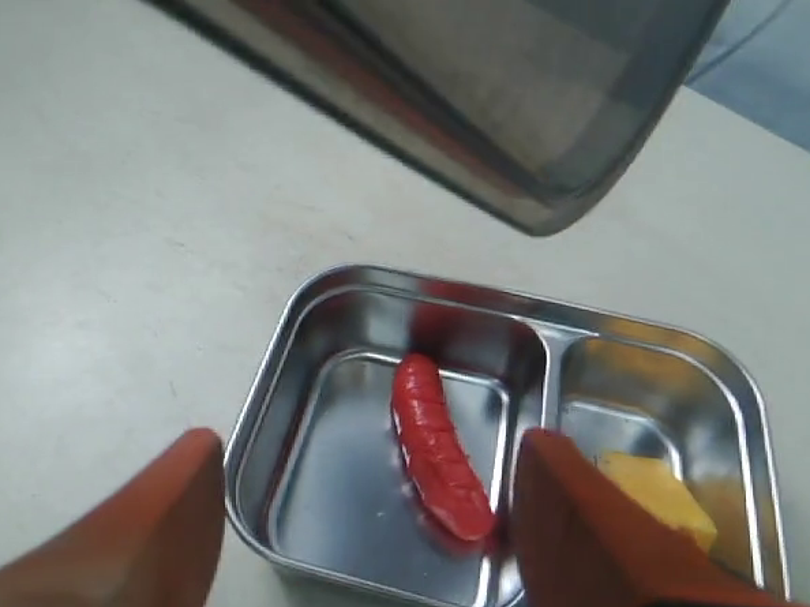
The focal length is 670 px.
To grasp the yellow cheese located at <645, 478>, the jaws have to slide right.
In the left-right direction, the red sausage located at <452, 491> is displaced from the claw by 3.7cm to the right.
In the pointing direction, the distance still to close between the jaws and the red sausage located at <452, 491> is 16.3cm.
